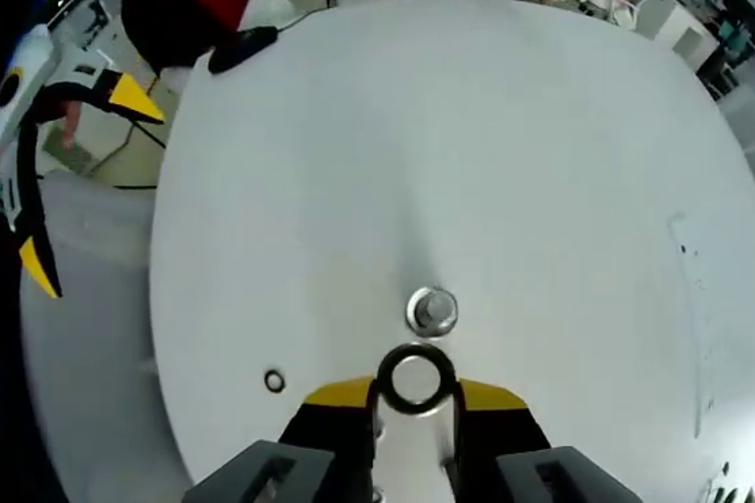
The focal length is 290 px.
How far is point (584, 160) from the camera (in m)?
0.24
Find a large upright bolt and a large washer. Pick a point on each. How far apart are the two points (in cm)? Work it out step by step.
Large upright bolt: at (430, 309), depth: about 19.2 cm
Large washer: at (416, 350), depth: about 12.5 cm
Offset across the image: about 1.4 cm
Depth offset = 19.2 - 12.5 = 6.7 cm
Total distance = sqrt(offset across the image^2 + depth offset^2) = sqrt(1.4^2 + 6.7^2) = 6.8 cm
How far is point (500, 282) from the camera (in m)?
0.21
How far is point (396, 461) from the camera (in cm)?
17.7
